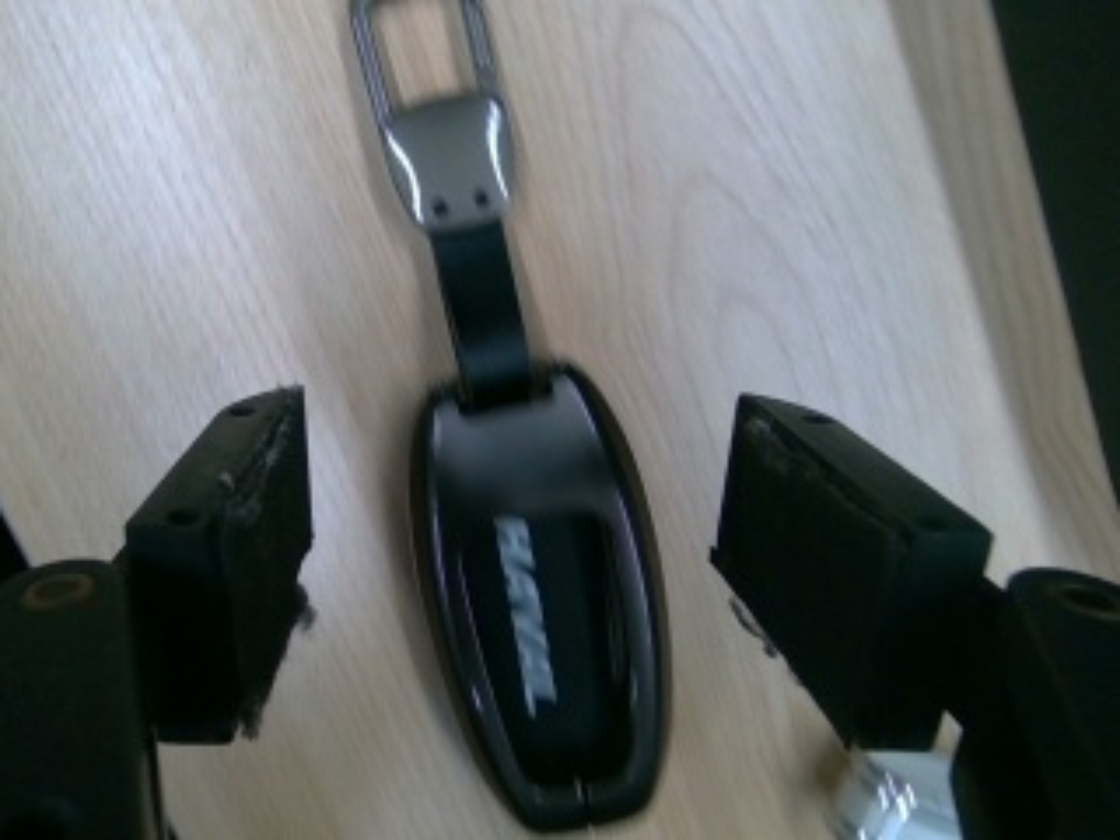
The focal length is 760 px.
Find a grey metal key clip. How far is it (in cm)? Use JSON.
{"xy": [446, 134], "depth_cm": 12.4}
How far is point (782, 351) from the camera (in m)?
0.137
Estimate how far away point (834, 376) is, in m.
0.139
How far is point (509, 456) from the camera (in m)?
0.126
